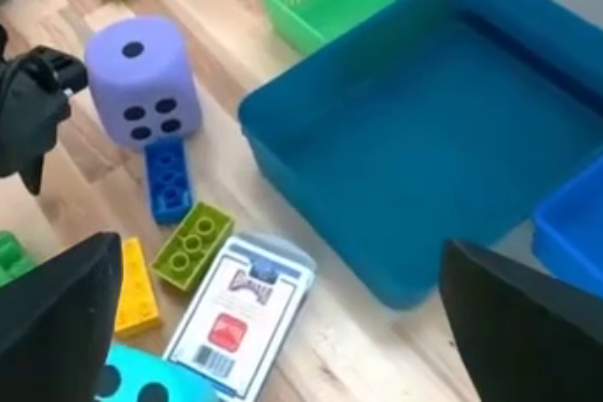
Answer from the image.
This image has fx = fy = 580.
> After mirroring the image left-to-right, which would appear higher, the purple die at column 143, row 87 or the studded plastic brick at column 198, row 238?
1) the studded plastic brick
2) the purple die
2
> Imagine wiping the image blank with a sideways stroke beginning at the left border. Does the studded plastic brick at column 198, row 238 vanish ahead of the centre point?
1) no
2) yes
2
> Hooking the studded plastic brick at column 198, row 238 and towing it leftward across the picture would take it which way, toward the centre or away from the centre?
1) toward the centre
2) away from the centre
2
